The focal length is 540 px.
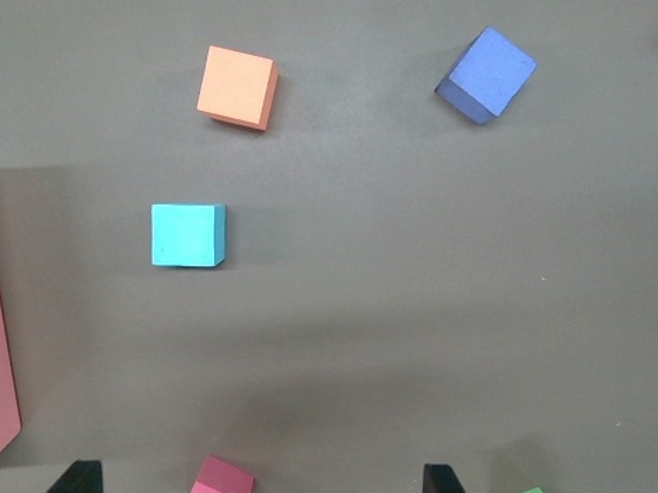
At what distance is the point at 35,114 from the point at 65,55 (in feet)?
0.226

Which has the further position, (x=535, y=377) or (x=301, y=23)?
(x=535, y=377)

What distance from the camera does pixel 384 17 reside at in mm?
561

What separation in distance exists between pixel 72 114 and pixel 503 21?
454 mm

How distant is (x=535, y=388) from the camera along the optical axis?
1.968ft

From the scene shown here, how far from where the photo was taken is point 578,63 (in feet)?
1.872

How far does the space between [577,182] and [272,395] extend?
396 millimetres

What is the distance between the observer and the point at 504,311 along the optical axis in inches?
23.28

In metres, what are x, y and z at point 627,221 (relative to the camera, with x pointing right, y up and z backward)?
(0.313, 0.025, -0.586)

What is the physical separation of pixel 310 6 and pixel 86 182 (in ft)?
0.974

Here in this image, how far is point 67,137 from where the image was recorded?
0.564 m

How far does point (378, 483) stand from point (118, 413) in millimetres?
305

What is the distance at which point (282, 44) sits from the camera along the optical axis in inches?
22.10

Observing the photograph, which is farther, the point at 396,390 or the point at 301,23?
the point at 396,390

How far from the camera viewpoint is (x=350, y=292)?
0.585 metres

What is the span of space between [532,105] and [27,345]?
0.602m

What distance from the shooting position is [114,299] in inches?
22.84

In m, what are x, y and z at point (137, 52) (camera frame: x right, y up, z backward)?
(-0.198, 0.200, -0.558)

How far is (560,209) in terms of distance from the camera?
58.3cm

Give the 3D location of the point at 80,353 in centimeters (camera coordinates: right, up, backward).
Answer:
(-27.7, -11.9, -58.4)
